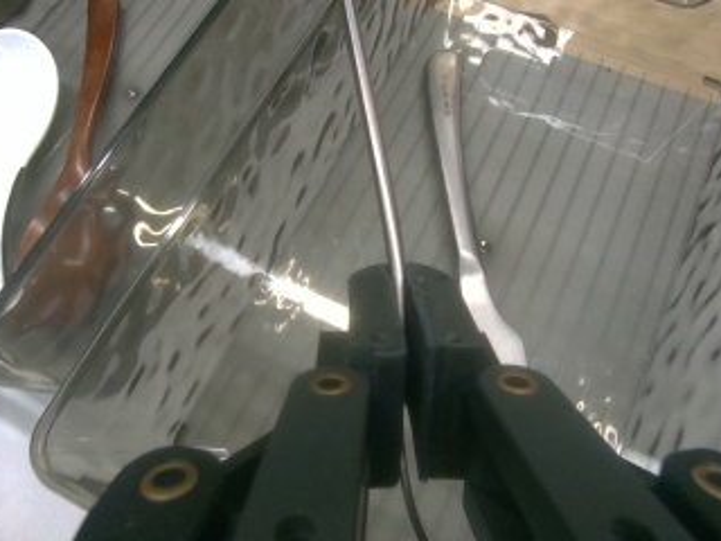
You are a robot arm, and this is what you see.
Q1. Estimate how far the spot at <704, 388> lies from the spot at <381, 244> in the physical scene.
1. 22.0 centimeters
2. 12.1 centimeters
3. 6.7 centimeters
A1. 2. 12.1 centimeters

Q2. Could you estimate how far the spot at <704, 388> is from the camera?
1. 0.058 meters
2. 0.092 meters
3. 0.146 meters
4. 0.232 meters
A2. 3. 0.146 meters

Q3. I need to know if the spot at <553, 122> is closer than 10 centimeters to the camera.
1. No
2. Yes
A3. 1. No

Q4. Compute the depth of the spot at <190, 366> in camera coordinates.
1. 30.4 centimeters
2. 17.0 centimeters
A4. 2. 17.0 centimeters

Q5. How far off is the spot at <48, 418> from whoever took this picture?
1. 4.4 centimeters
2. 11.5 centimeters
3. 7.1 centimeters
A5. 2. 11.5 centimeters

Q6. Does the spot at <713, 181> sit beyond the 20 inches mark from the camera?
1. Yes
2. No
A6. 2. No

